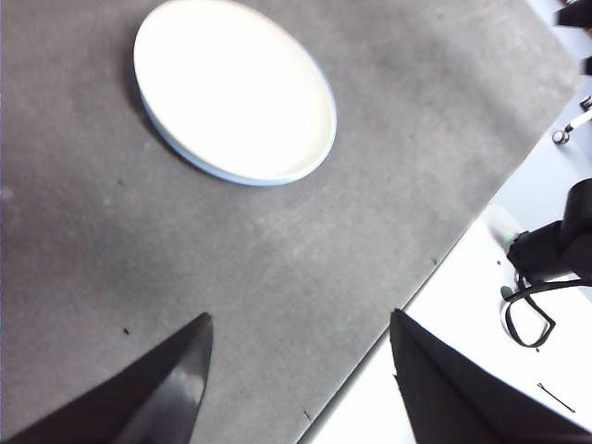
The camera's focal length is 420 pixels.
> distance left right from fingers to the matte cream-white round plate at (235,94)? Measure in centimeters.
7.1 cm to the left
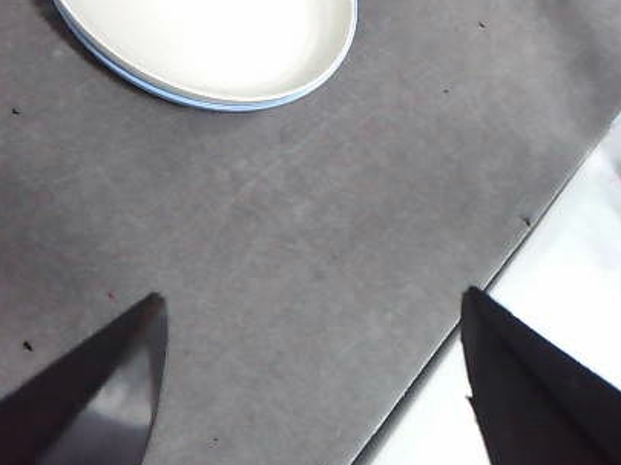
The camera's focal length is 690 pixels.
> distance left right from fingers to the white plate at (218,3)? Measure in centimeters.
6.5 cm to the left
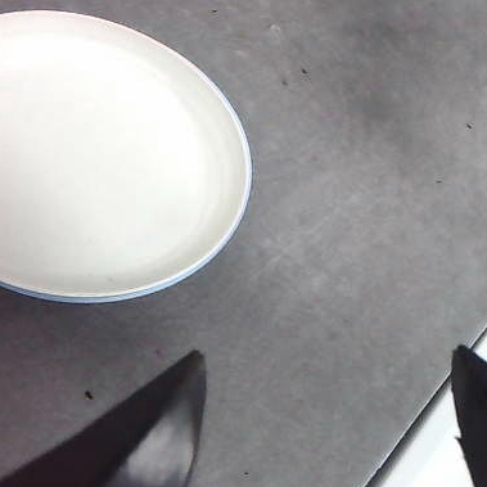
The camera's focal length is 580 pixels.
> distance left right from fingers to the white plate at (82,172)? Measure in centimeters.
14.9 cm to the left
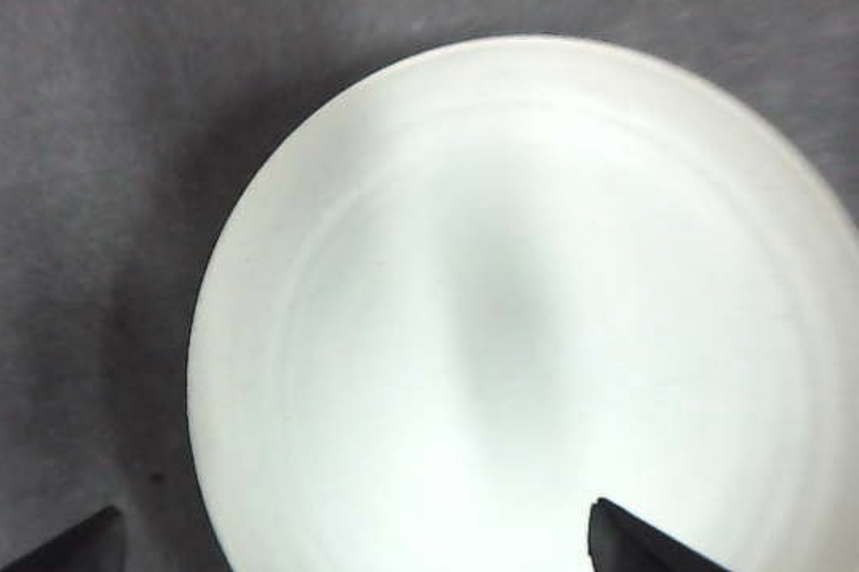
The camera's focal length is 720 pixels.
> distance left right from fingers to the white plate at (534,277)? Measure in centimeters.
5.4 cm to the right
